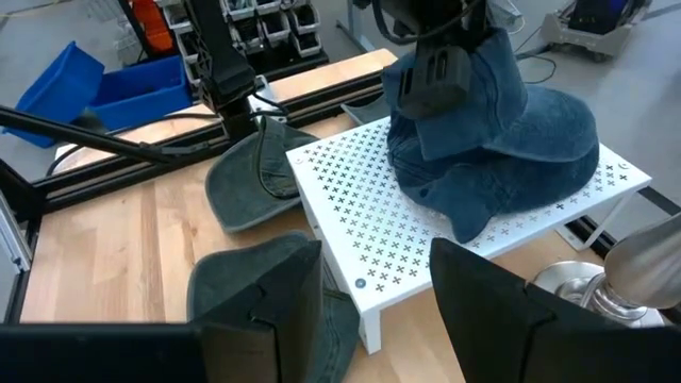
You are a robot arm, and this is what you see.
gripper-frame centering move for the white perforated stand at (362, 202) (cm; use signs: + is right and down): 1.0, 7.8
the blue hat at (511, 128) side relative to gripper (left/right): right
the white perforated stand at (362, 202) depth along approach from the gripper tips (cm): 23.3
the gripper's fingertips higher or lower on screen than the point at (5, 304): higher
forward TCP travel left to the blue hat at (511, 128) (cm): 19.4
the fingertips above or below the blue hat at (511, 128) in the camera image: below
